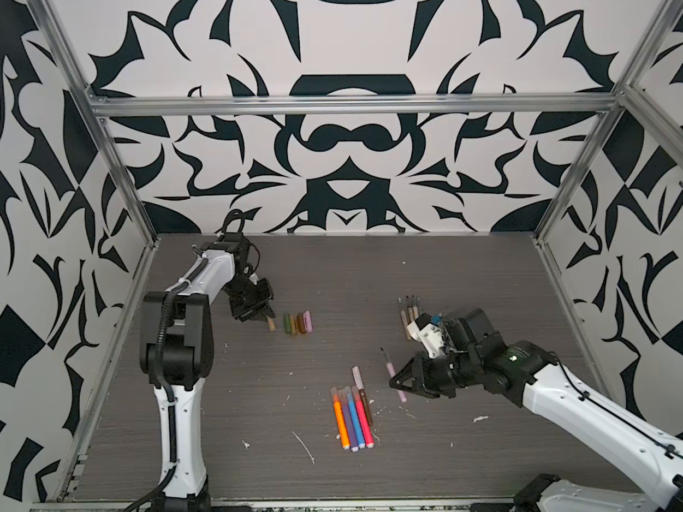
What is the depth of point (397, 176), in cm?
112.8
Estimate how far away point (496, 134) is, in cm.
103.6
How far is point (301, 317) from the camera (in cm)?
104.3
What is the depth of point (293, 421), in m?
0.894
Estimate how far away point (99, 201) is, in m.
1.035
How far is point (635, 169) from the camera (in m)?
0.905
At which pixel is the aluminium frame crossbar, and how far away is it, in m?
(277, 104), 0.972 m
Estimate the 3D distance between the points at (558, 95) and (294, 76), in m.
0.612
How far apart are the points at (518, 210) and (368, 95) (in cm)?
58.3
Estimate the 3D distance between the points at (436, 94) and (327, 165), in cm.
31.6
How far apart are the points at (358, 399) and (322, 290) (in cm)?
32.2
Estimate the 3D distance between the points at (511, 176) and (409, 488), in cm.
83.1
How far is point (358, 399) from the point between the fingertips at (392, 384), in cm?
15.2
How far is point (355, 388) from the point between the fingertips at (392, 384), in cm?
16.4
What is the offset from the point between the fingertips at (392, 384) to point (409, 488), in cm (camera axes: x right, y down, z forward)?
3.6, 20.6, 2.1
